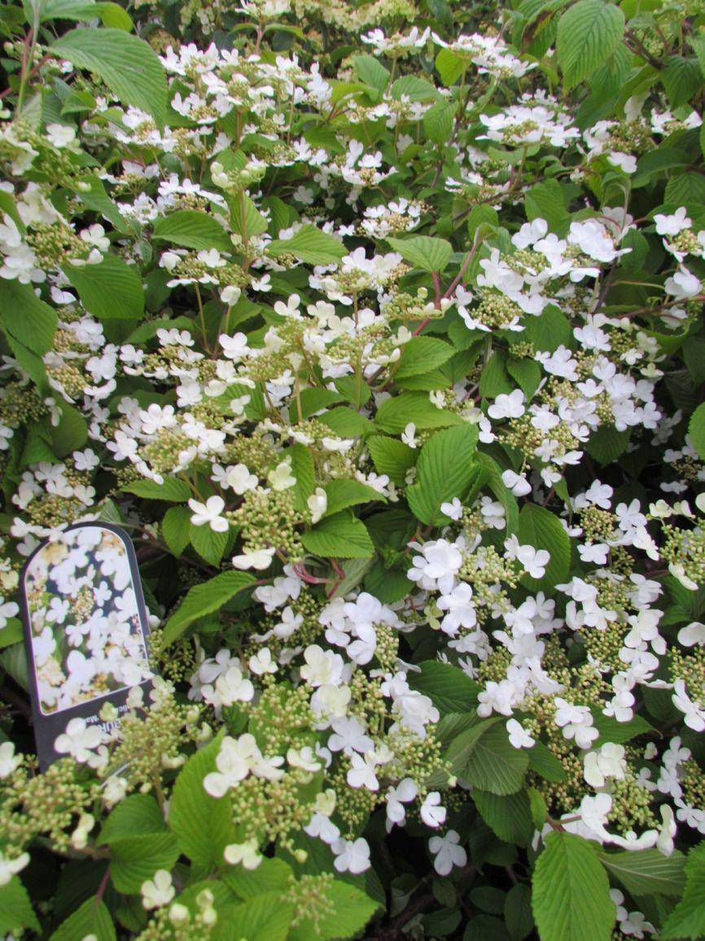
<question>Judging by the image, how wide do you think the plant tag stake is, in centimeters?</question>
<answer>Approximately 7.1 cm.</answer>
<question>From the camera, how far is the green leaf @ 201,811, in centimeters?</question>
<answer>That's 37.6 cm.</answer>
